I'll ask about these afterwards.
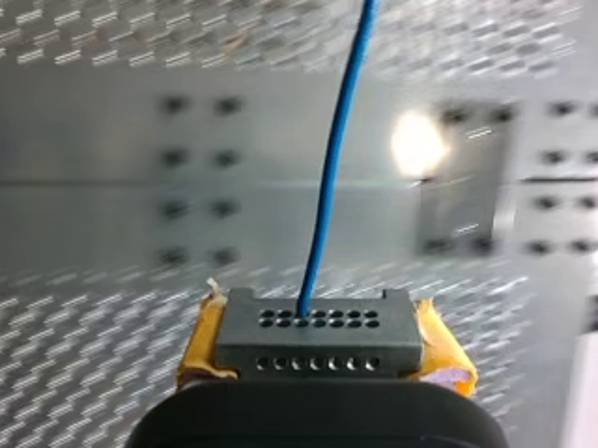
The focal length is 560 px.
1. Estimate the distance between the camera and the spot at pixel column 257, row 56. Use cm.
~33 cm
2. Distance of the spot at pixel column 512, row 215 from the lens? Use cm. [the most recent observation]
~37 cm
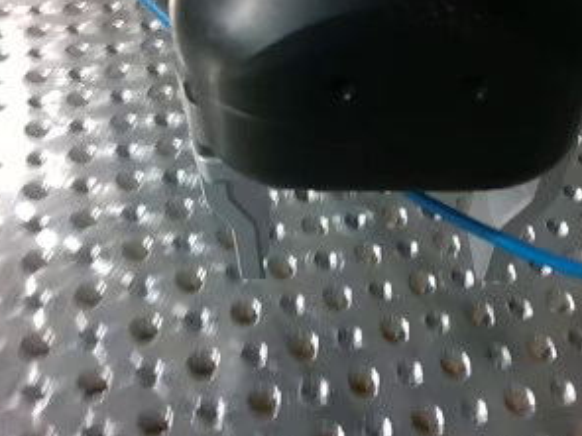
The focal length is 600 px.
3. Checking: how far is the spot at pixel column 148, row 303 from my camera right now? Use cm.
~18 cm
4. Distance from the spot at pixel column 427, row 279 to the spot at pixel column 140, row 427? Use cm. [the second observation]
~10 cm
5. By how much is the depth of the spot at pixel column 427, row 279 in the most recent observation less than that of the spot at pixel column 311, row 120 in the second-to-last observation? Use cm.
15 cm
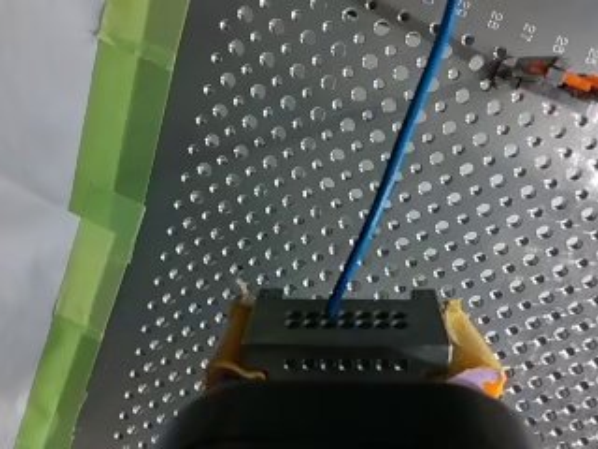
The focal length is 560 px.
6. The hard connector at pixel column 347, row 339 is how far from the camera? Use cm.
~12 cm
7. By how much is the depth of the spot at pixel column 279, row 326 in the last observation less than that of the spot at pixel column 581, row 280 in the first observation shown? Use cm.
26 cm
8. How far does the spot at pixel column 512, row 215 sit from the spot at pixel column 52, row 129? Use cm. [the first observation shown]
~29 cm
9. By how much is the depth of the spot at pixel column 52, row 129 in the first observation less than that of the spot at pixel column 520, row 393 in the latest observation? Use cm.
5 cm
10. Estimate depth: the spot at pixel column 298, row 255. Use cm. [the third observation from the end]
~36 cm
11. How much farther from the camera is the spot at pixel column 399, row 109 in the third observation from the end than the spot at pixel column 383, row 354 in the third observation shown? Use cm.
23 cm
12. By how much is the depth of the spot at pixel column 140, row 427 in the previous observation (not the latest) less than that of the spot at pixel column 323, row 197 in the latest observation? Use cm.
21 cm
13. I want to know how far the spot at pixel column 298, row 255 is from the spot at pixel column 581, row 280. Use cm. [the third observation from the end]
~20 cm
